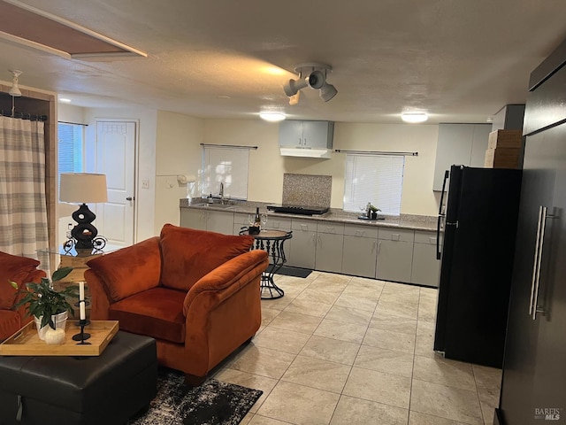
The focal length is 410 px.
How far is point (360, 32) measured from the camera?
6.52 feet

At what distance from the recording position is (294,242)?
6.07 metres

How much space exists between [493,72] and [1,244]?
466cm

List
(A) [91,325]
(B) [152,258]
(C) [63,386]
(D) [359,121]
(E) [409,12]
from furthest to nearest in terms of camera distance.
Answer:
1. (D) [359,121]
2. (B) [152,258]
3. (A) [91,325]
4. (C) [63,386]
5. (E) [409,12]

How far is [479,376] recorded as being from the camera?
3.17 meters

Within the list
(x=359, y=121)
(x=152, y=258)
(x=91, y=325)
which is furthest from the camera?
(x=359, y=121)

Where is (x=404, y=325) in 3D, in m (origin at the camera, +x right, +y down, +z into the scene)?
(1.22, 1.13, 4.13)

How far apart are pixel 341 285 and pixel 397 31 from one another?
12.6 ft

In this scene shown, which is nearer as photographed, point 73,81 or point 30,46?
point 30,46

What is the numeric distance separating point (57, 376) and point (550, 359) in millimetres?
2289

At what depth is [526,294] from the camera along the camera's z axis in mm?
2125

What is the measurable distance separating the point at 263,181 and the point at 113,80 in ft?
11.3

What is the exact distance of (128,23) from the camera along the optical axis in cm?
204

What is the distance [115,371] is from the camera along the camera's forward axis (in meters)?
2.19

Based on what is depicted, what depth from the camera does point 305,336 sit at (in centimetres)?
374

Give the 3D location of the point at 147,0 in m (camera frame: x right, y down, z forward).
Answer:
(-0.57, -0.89, 1.73)

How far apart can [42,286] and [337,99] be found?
117 inches

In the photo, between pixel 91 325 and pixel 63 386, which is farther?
pixel 91 325

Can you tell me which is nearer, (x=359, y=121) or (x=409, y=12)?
(x=409, y=12)

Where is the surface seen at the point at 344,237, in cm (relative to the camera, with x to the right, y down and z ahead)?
(86, 35, 577)

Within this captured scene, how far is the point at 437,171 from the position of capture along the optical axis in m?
5.64

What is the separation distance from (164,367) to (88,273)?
2.85 feet

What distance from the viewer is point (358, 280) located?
5.62 m
